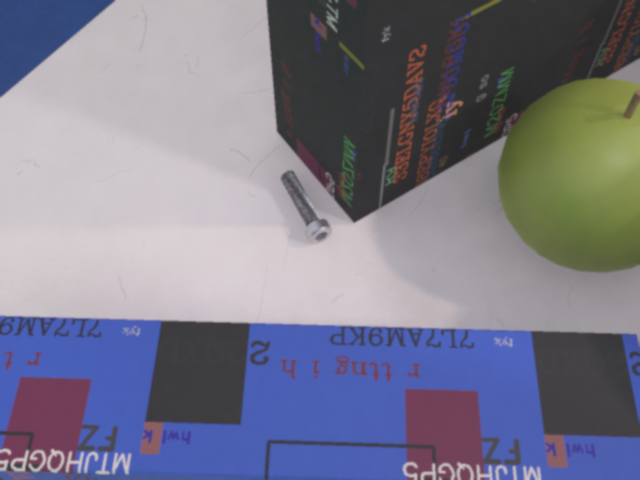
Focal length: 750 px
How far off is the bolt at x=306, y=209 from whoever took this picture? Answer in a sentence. The distance from the camera to the bolt at x=306, y=209 is 27.3 cm.
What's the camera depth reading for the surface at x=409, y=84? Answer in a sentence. The picture puts the surface at x=409, y=84 at a depth of 23.0 cm.
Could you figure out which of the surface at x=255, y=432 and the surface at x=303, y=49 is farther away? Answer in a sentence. Between the surface at x=255, y=432 and the surface at x=303, y=49, the greater distance from the camera belongs to the surface at x=303, y=49.
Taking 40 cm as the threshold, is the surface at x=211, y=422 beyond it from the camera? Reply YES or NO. NO
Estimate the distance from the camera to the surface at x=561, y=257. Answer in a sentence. In this image, the depth of the surface at x=561, y=257 is roughly 24.2 cm.
